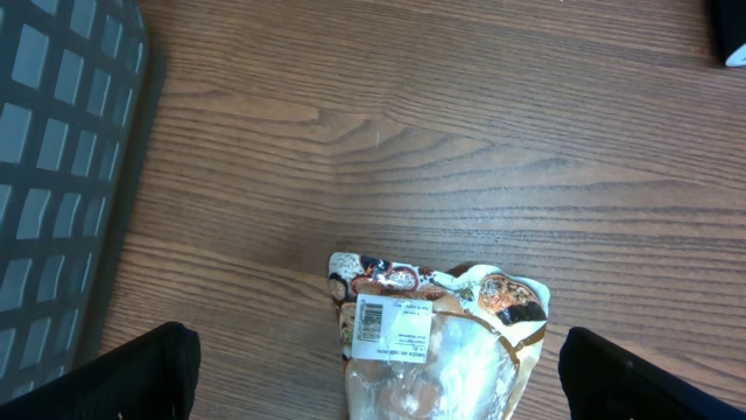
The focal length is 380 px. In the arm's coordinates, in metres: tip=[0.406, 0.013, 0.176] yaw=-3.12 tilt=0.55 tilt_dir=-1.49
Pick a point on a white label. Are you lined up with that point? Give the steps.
White label: pixel (392, 320)
Spot straight below the gripper: (383, 284)
Offset right in the image ≈ 0.006 m
Offset up in the image ≈ -0.022 m
Image right, in the arm's axes = (cos(yaw), sin(yaw)) = (cos(-3.12), sin(-3.12)) = (-1.000, -0.022)
Image up, in the arm's axes = (-sin(yaw), cos(yaw)) = (0.022, -1.000)
Move = offset right · image right + offset up · image up = 0.006 · (-1.000, -0.022) + (-0.022) · (0.022, -1.000) = (-0.006, 0.022) m
Goal = tip + move = (0.406, 0.013) + (-0.006, 0.022) = (0.400, 0.035) m
Length of the move = √((-0.006)² + 0.022²) = 0.023 m
Lined up (within 0.02 m)? 0.023 ≥ 0.02, so no
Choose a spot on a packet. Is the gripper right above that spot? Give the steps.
Packet: pixel (441, 331)
Spot straight below the gripper: (383, 284)
Offset right in the image ≈ 0.037 m
Offset up in the image ≈ -0.031 m
Image right, in the arm's axes = (cos(yaw), sin(yaw)) = (cos(-3.12), sin(-3.12)) = (-1.000, -0.022)
Image up, in the arm's axes = (-sin(yaw), cos(yaw)) = (0.022, -1.000)
Move = offset right · image right + offset up · image up = 0.037 · (-1.000, -0.022) + (-0.031) · (0.022, -1.000) = (-0.038, 0.030) m
Goal = tip + move = (0.406, 0.013) + (-0.038, 0.030) = (0.368, 0.043) m
Length of the move = √((-0.038)² + 0.030²) = 0.048 m
Lined up (within 0.02 m)? 0.048 ≥ 0.02, so no
